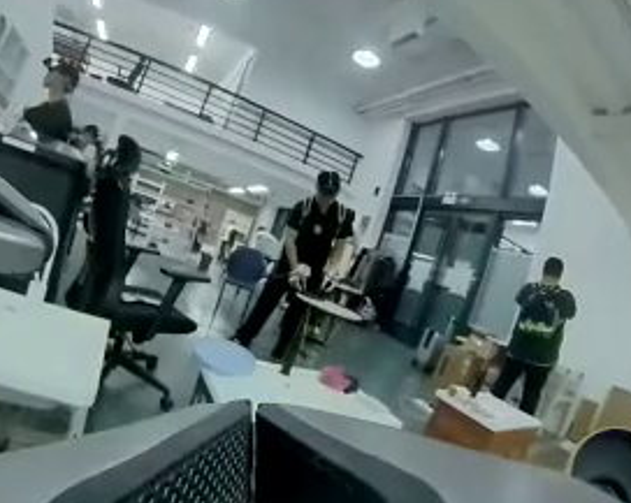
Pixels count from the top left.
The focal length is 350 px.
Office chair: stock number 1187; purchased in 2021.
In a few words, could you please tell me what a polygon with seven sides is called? A heptagon
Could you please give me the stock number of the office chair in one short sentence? The office chair's stock number is 1187.
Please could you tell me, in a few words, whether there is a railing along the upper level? Yes, there is.
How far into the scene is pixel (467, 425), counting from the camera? Estimated at 1.74 m.
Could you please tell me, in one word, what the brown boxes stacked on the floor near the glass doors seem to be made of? Cardboard
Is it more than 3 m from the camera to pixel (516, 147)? Yes
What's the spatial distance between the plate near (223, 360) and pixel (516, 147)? Estimated: 6.03 m.
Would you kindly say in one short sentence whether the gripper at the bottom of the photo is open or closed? The gripper looks closed, with its two dark jaws nearly touching.
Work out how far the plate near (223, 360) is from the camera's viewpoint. Somewhere near 1.21 m.
